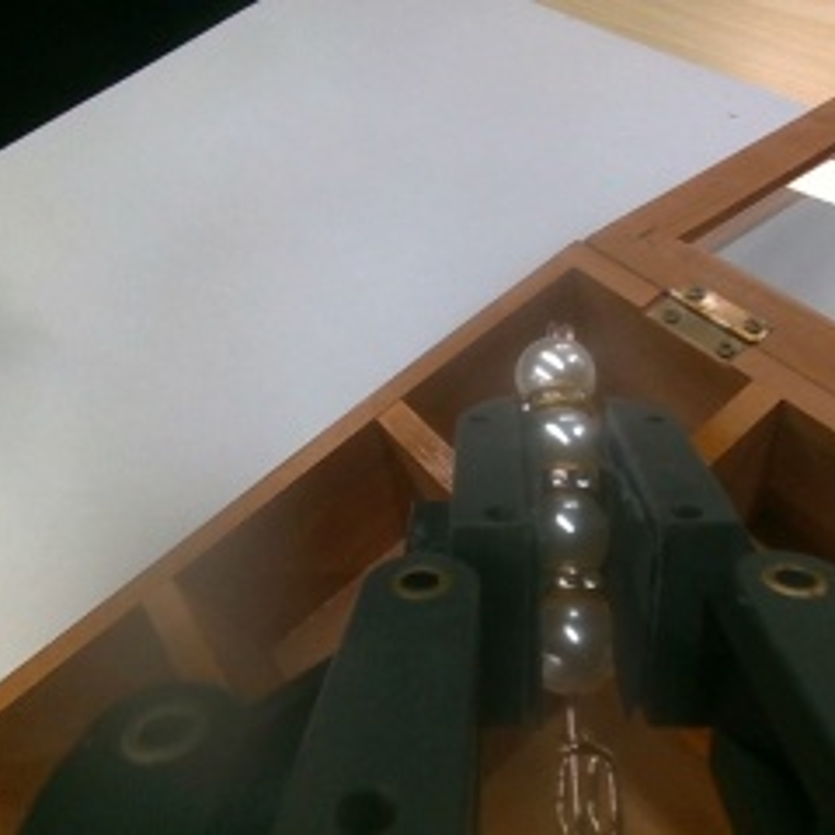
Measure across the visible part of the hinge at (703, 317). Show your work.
True span ≈ 2.4 cm
Edges: (666, 295), (753, 347)
Span in the image = √((753 − 666)² + (347 − 295)²) = 101 px
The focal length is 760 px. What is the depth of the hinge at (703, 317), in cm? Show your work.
Distance from the camera = focal length × true span / span in the image = 760 × 2.4 / 101 = 18.1 cm
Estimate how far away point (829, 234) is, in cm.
24.2
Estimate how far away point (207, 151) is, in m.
0.360
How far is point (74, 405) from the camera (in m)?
0.276
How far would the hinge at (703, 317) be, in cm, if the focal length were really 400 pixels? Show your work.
Distance from the camera = focal length × true span / span in the image = 400 × 2.4 / 101 = 9.5 cm
